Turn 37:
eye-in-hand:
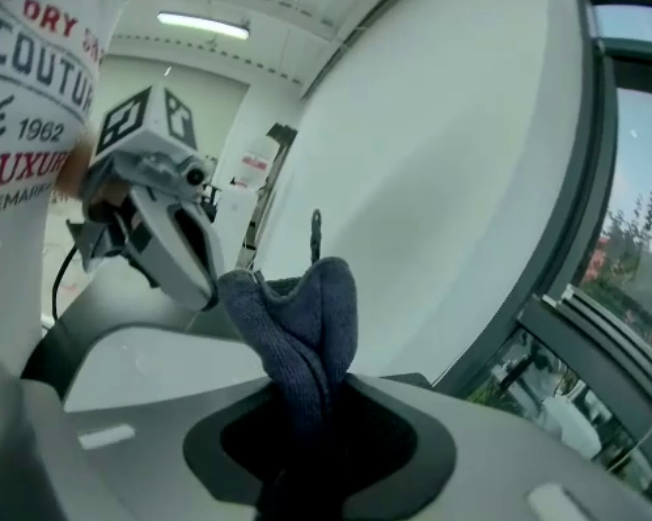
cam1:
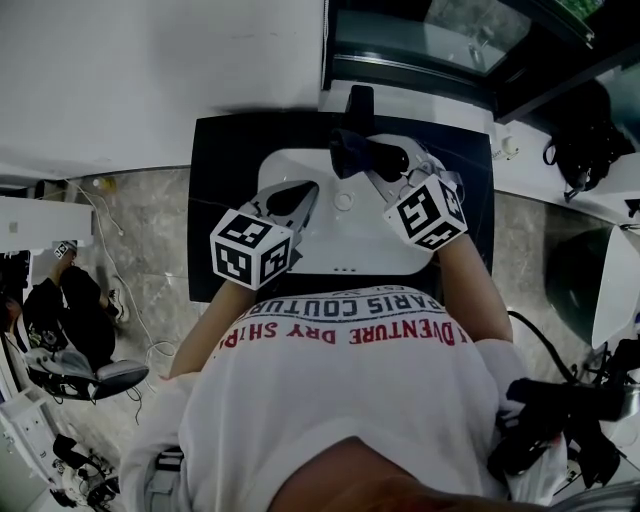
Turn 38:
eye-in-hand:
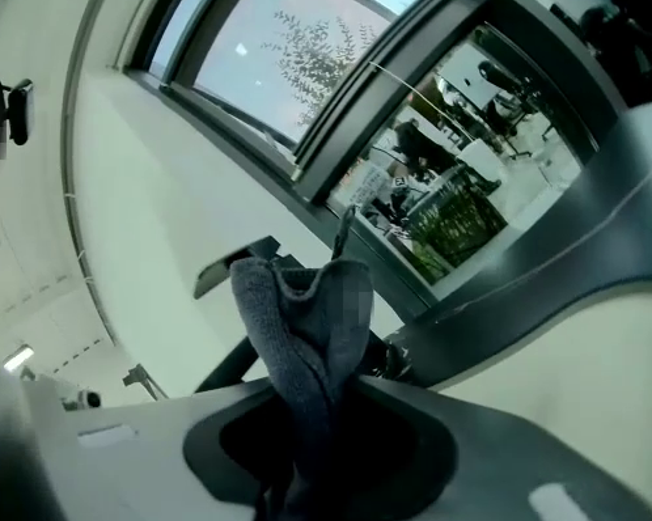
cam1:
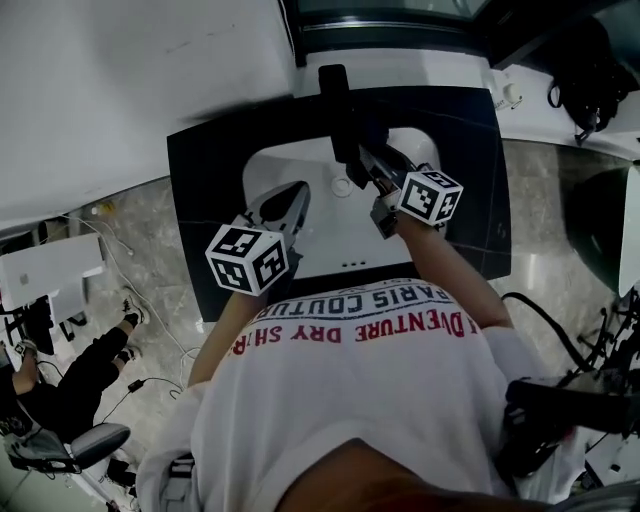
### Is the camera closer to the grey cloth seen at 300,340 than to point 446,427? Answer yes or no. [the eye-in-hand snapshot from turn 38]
No

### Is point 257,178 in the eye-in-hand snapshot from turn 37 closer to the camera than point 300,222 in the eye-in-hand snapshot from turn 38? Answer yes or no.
No

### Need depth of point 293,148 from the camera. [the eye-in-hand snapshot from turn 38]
Roughly 506 mm

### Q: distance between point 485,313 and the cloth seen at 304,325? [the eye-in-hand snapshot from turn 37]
Roughly 388 mm

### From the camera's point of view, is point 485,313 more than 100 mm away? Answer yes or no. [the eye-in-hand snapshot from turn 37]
Yes

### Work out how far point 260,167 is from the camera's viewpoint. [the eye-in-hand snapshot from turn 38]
Roughly 511 mm

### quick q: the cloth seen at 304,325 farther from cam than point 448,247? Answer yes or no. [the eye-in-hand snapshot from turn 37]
No

